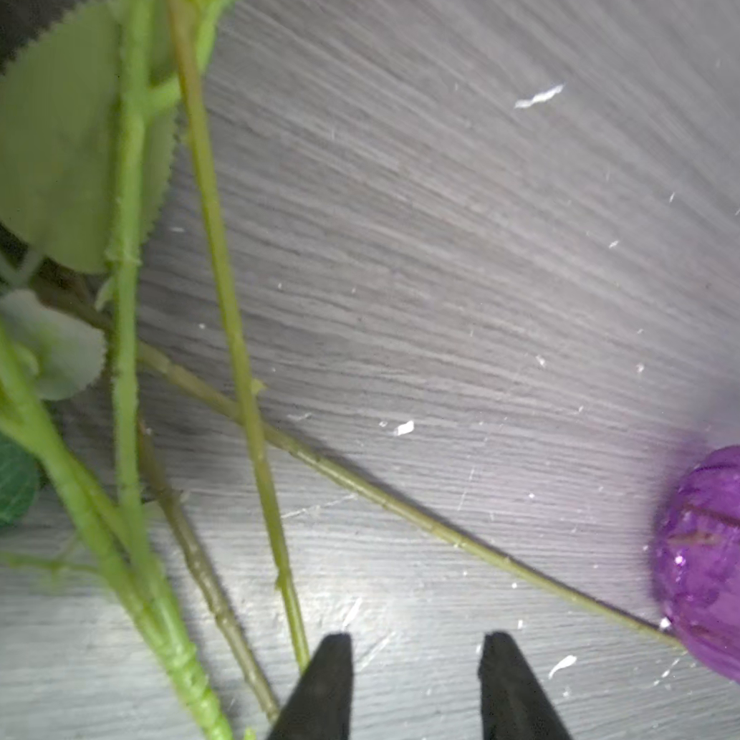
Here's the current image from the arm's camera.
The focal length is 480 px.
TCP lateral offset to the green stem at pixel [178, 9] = 0.045 m left.
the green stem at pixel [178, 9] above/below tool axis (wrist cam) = 0.108 m up.
